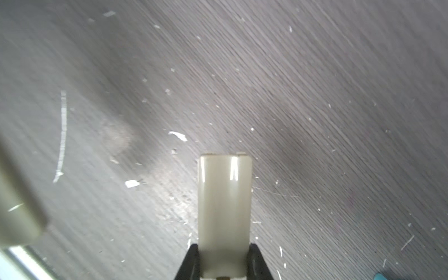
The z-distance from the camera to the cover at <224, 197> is 0.080 m.
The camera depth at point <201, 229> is 0.083 m.
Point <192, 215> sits 0.172 m from the camera.
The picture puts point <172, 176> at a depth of 0.171 m.
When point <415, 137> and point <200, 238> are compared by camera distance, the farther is point <415, 137>.
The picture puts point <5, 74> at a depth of 0.169 m.
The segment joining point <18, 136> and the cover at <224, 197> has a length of 0.212 m.
